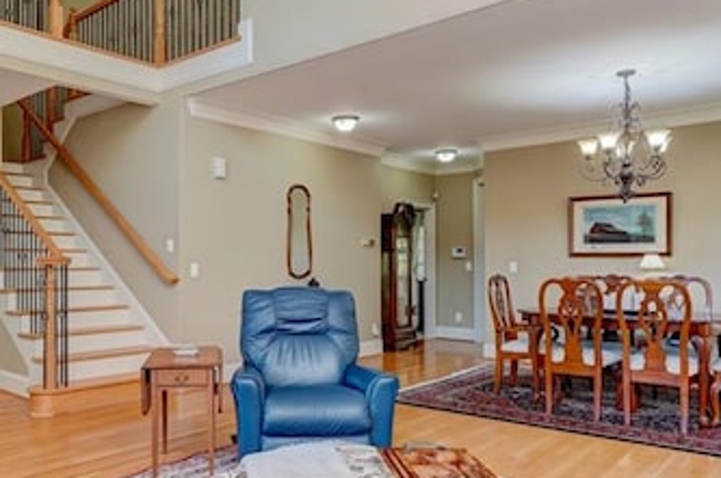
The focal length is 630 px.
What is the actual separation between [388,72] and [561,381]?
310cm

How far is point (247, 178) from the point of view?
20.9ft

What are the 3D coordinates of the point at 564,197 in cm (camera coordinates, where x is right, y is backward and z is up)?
(221, -772, 45)

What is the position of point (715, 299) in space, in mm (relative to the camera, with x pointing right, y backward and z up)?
(3346, -6877, -607)

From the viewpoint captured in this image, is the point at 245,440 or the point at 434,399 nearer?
the point at 245,440

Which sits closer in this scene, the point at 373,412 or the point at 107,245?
the point at 373,412

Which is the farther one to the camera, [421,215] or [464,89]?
[421,215]

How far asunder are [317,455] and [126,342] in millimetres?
3898

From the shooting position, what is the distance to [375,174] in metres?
8.15

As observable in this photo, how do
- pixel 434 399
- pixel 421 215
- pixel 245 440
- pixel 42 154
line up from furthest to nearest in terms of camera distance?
pixel 421 215
pixel 42 154
pixel 434 399
pixel 245 440

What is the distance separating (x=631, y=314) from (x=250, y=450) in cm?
336

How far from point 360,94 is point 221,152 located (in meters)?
1.44

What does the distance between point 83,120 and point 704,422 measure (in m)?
6.22

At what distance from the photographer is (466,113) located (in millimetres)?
6759

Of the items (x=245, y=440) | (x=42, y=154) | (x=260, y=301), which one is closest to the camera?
(x=245, y=440)

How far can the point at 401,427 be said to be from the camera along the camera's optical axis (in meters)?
4.55

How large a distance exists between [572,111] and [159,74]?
410 centimetres

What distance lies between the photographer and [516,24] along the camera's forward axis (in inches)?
170

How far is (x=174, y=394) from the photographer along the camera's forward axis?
5036mm

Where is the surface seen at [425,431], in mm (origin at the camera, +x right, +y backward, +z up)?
(416, -4482, -1337)

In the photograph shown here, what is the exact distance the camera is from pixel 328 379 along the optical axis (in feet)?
12.0

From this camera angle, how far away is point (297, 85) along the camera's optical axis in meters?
5.45

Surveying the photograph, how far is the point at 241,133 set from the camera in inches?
248
